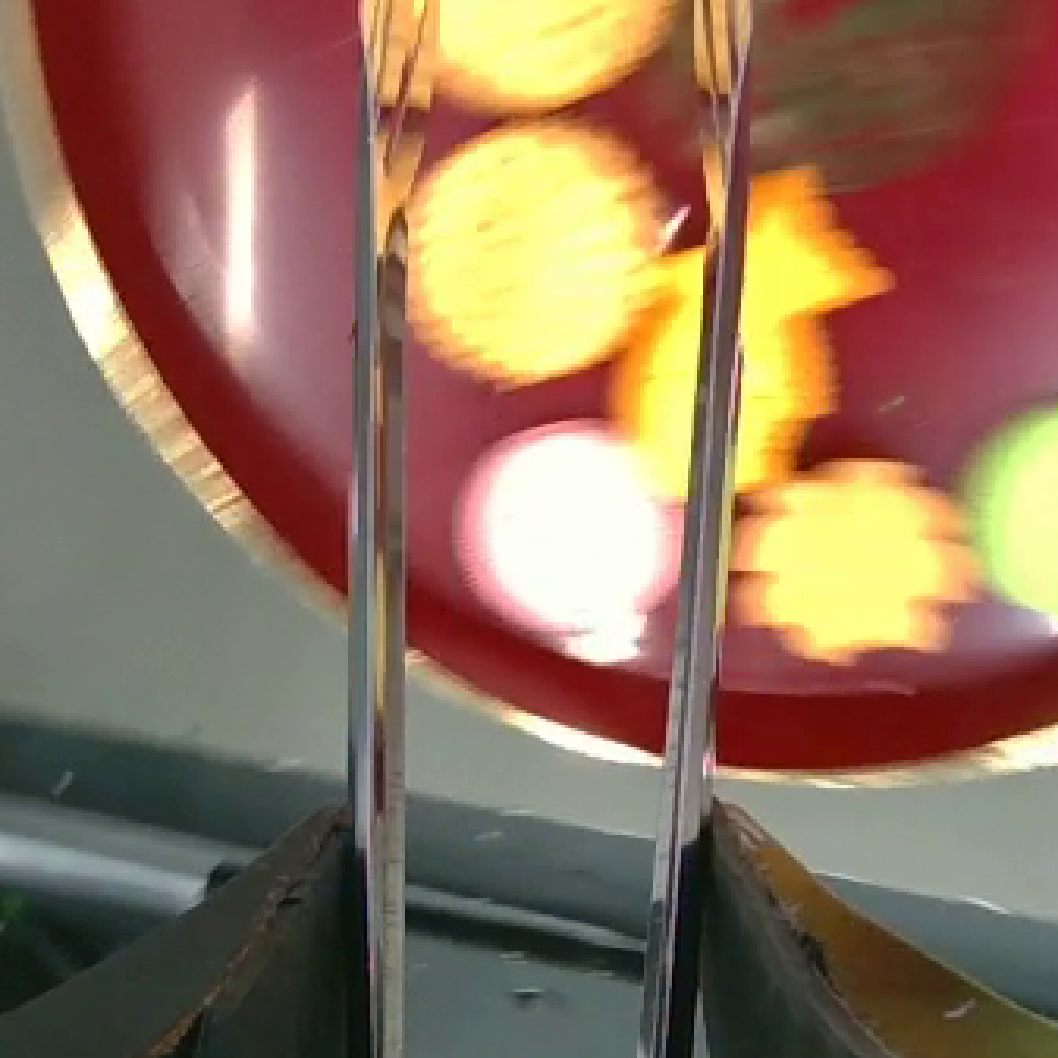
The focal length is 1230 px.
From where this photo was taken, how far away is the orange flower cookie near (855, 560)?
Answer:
I'd estimate 247 millimeters.
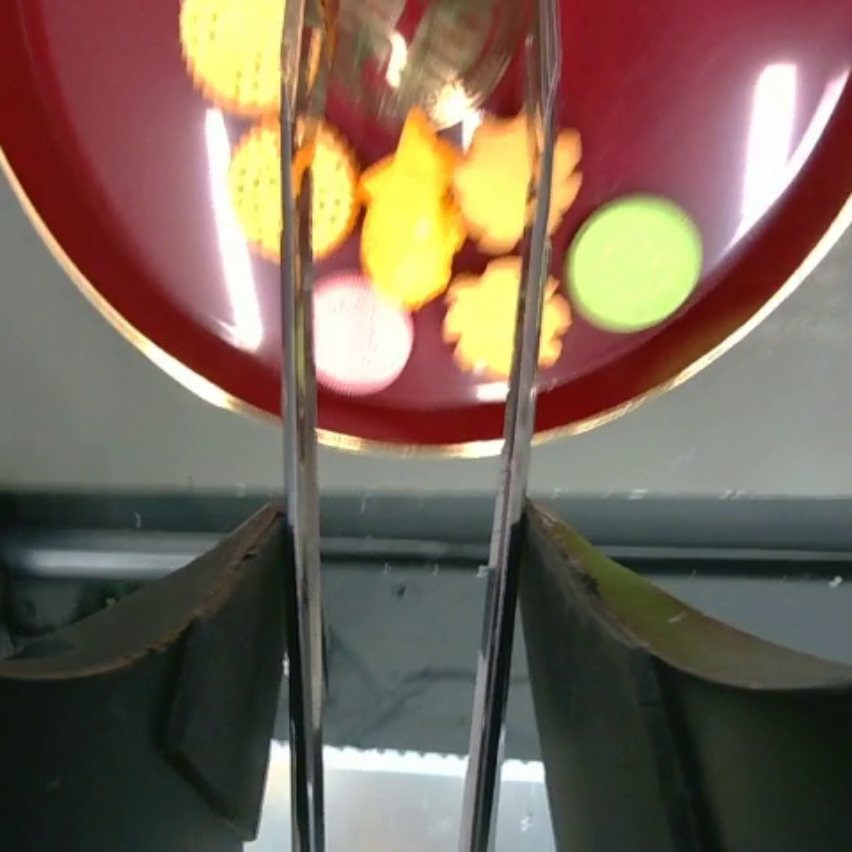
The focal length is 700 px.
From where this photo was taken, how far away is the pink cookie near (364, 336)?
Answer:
I'd estimate 266 millimeters.
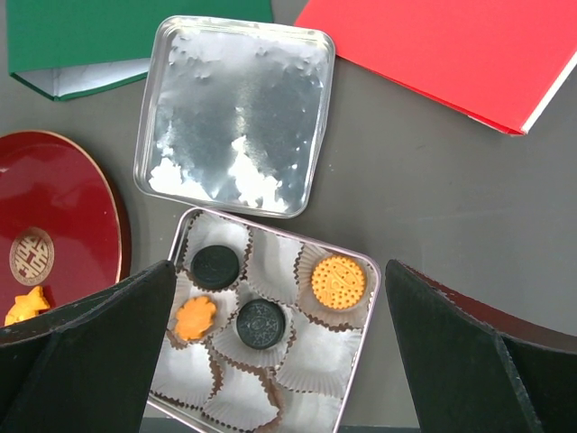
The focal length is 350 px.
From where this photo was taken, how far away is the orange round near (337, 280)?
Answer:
I'd estimate 310 millimeters.
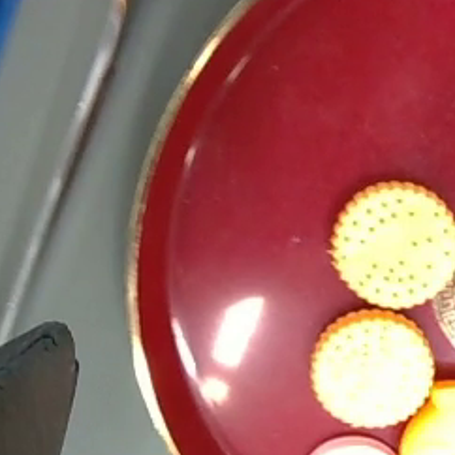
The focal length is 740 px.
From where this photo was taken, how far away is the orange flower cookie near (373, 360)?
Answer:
I'd estimate 287 millimeters.
